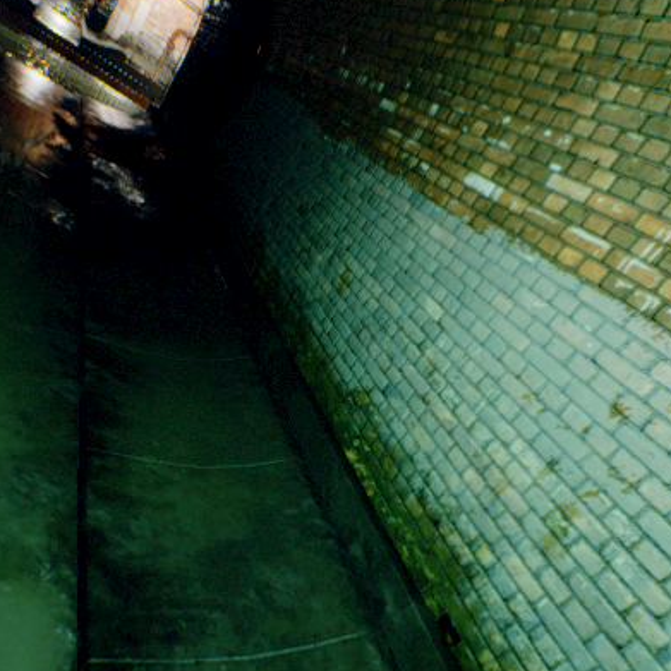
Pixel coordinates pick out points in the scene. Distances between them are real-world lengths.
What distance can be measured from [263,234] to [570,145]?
3.37 metres

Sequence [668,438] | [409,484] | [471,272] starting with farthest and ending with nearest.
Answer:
[471,272] → [409,484] → [668,438]

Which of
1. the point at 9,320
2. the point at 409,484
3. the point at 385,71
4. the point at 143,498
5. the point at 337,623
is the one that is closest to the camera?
the point at 337,623

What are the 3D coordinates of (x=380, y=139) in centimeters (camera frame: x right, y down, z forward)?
(34, -156, 467)

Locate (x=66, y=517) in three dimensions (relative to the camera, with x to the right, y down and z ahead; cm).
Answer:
(-138, 93, 263)

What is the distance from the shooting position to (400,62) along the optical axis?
15.7 feet

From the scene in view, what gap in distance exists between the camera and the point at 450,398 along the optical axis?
10.1ft

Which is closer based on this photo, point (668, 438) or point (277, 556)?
point (668, 438)

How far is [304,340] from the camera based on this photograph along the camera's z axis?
14.6 ft

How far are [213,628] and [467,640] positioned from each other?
3.86ft

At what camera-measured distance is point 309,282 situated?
15.5 feet

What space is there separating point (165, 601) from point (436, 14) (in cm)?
445

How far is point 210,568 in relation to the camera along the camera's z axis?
270cm

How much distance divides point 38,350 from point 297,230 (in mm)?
2554

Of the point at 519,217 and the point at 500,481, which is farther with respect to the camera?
the point at 519,217

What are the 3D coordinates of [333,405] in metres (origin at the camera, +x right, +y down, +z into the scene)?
(-0.02, 0.51, 3.85)

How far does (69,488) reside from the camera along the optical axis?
2.80m

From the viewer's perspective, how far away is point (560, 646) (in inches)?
85.4

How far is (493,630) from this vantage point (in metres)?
2.39

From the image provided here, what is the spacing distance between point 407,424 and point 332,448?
22.0 inches

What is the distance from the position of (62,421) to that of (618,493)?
297 cm

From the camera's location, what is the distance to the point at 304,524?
3134mm
